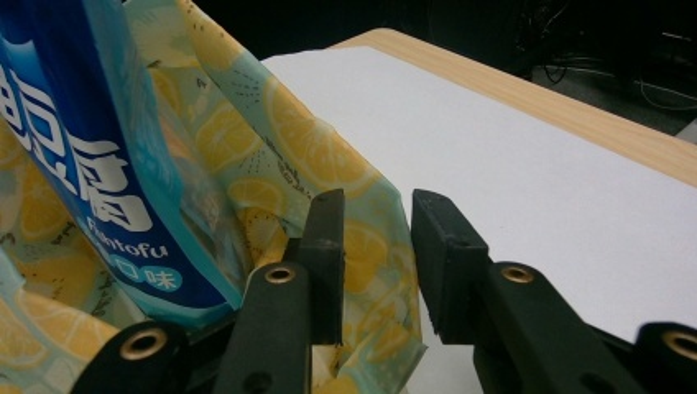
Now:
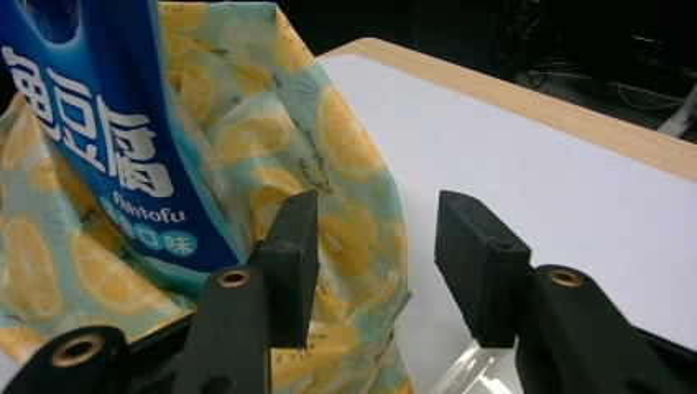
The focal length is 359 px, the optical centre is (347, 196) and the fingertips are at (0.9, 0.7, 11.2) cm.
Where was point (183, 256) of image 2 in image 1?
[167, 292]
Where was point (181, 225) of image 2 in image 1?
[163, 260]
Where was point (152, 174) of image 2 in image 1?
[125, 207]
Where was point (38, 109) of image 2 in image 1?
[7, 113]
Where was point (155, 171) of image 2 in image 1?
[128, 204]
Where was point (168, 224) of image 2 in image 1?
[147, 258]
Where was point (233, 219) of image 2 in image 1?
[225, 245]
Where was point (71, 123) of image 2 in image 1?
[39, 136]
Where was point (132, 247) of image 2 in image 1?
[114, 274]
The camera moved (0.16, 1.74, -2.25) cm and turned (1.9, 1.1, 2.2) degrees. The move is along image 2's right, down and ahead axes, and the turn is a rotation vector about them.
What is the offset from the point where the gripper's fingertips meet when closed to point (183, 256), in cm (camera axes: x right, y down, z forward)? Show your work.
Match in image 1: (167, 292)
Lens distortion: small
Without the rotation = (167, 292) rotated by (-1.9, -1.1, -2.2) degrees = (161, 313)
Shift in y = 313 - 256 = 57 px
Pixels from centre = 313 - 196 = 117 px
Depth = (focal length * move down - pixels from centre * move ahead) / shift = (359 * 1.74 - 117 * (-2.25)) / 57 = (624.66 - (-263.25)) / 57 = 887.91 / 57 = 15.6 cm
Right of the camera = (x - centre x) * depth / focal length = (183 - 347) * 15.6 / 359 = -7.1 cm
Down from the camera = (y - centre y) * depth / focal length = (256 - 196) * 15.6 / 359 = 2.6 cm
From the fingertips = (right, down, depth) - fingertips = (-7.1, 2.6, 15.6) - (0.9, 0.7, 11.2) = (-8.0, 1.9, 4.4) cm
Between the fingers? no
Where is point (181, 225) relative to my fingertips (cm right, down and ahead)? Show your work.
Match in image 1: (163, 260)
Lens distortion: small
Without the rotation = (163, 260) rotated by (-1.9, -1.1, -2.2) degrees = (156, 280)
Shift in y = 280 - 225 = 55 px
Pixels from centre = 280 - 196 = 84 px
Depth = (focal length * move down - pixels from centre * move ahead) / shift = (359 * 1.74 - 84 * (-2.25)) / 55 = (624.66 - (-189)) / 55 = 813.66 / 55 = 14.8 cm
Right of the camera = (x - centre x) * depth / focal length = (181 - 347) * 14.8 / 359 = -6.8 cm
Down from the camera = (y - centre y) * depth / focal length = (225 - 196) * 14.8 / 359 = 1.2 cm
From the fingertips = (right, down, depth) - fingertips = (-6.8, 1.2, 14.8) - (0.9, 0.7, 11.2) = (-7.7, 0.5, 3.6) cm
Between the fingers? no
